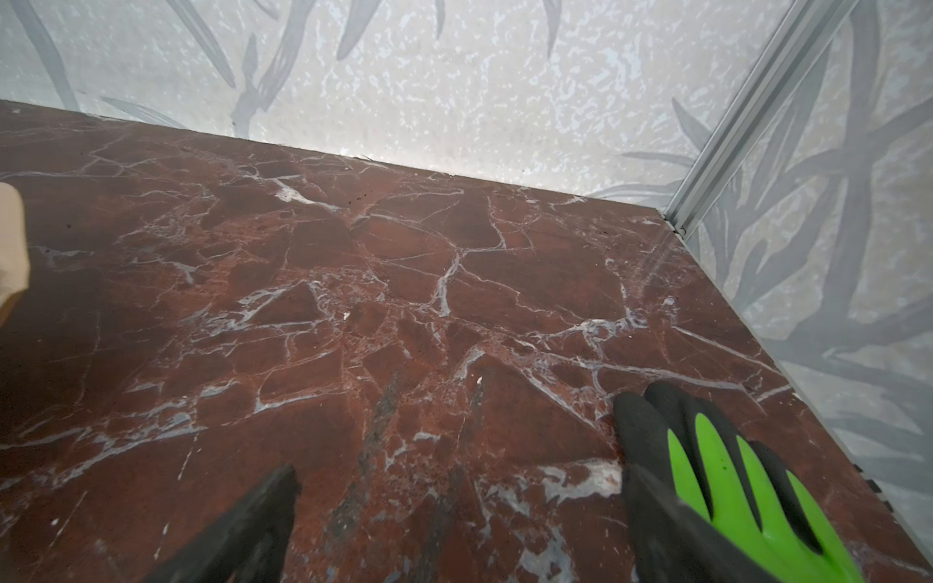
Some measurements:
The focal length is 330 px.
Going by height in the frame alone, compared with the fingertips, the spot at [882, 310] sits higher.
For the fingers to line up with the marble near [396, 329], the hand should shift 38 mm left.
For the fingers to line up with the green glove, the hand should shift 137 mm right.
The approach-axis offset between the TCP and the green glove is 28 mm.
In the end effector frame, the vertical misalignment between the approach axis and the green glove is 72 mm down.
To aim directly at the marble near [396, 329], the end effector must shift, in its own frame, down.
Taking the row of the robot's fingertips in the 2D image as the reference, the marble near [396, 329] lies above it.
